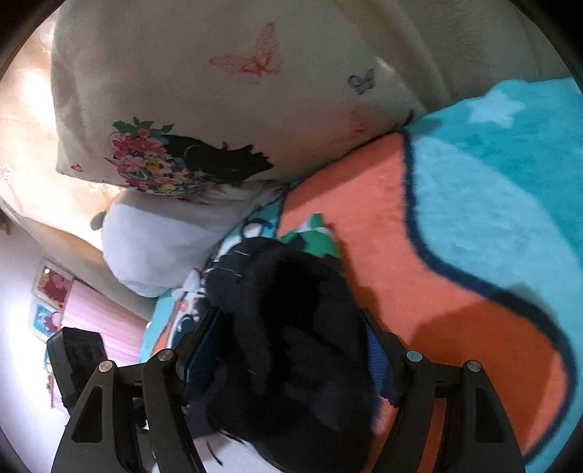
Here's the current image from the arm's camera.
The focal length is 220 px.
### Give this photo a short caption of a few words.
Gripper over crumpled dark cloth on a bed

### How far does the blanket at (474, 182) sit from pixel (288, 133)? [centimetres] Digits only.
11.9

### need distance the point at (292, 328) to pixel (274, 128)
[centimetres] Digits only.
11.9

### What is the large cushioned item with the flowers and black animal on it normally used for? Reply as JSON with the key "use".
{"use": "resting your head or leaning on"}

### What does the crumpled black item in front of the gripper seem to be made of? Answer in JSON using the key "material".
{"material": "fabric"}

